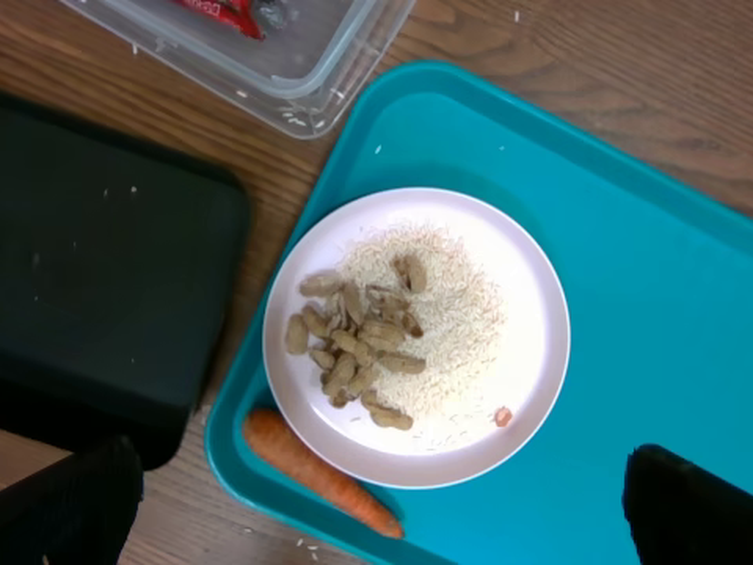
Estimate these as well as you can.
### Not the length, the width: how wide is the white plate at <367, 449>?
186 millimeters

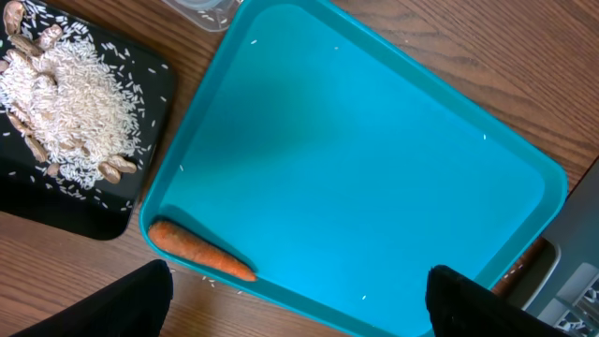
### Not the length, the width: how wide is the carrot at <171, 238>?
23 millimeters

